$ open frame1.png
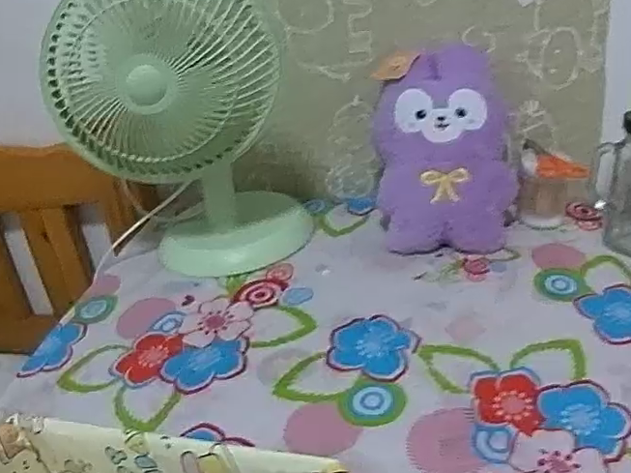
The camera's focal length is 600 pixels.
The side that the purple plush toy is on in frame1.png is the right.
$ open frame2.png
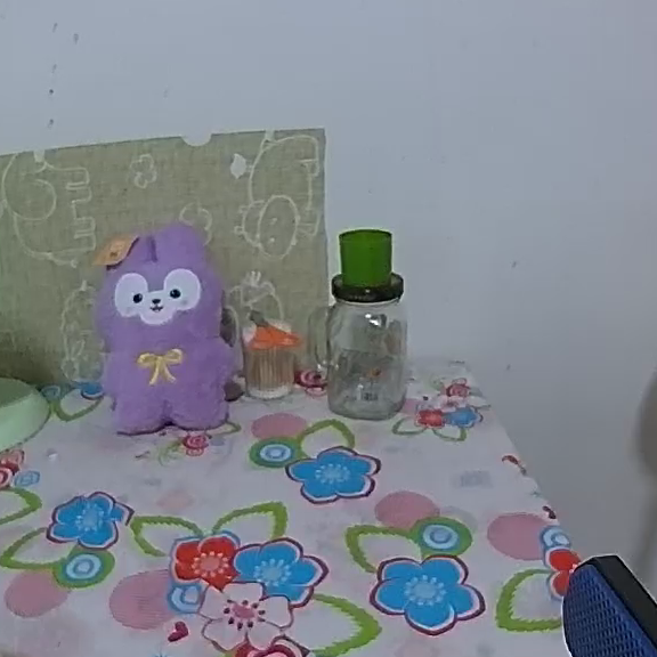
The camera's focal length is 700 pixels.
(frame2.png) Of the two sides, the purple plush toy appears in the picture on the left.
